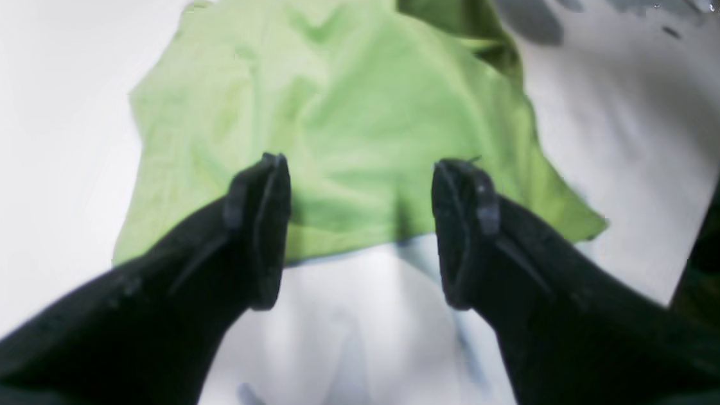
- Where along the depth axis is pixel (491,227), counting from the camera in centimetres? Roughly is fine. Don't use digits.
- Seven centimetres.
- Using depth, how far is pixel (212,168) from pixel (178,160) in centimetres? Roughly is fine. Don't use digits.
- Two centimetres.
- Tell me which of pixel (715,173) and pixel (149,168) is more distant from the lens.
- Pixel (715,173).
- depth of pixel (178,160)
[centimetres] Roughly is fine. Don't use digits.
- Nineteen centimetres.
